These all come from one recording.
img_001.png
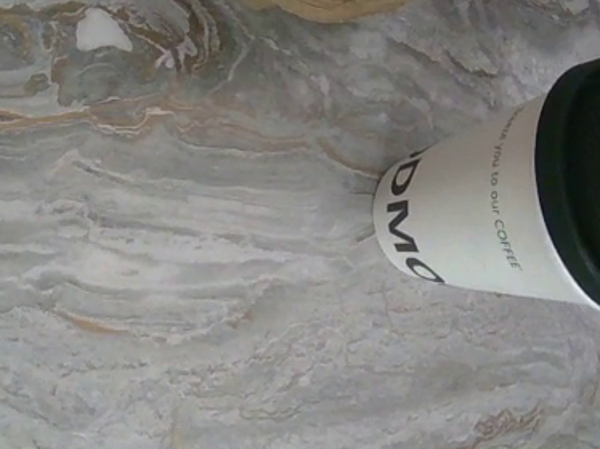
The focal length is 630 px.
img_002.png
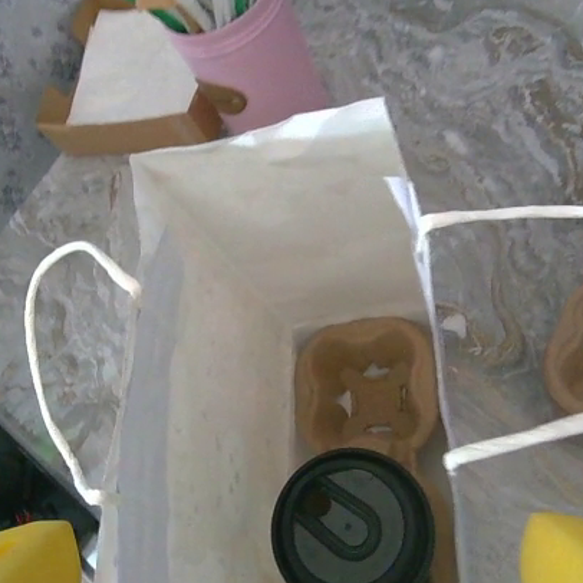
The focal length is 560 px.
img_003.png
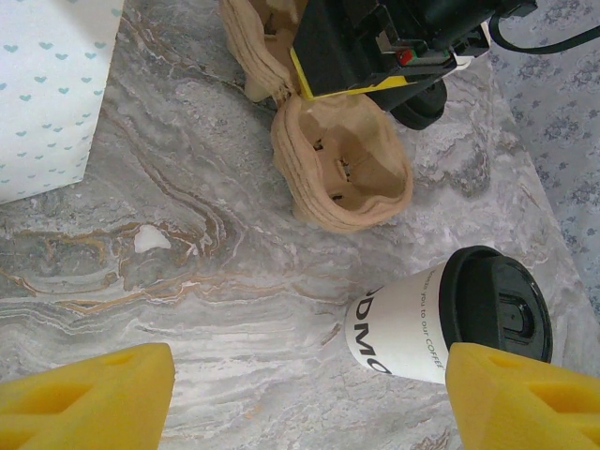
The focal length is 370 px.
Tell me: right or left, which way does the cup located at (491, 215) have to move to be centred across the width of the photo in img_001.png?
left
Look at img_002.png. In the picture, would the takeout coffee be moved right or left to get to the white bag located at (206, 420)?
left
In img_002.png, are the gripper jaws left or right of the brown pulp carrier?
left
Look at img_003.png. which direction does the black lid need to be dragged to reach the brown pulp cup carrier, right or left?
left
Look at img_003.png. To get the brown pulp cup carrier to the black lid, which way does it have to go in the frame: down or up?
down
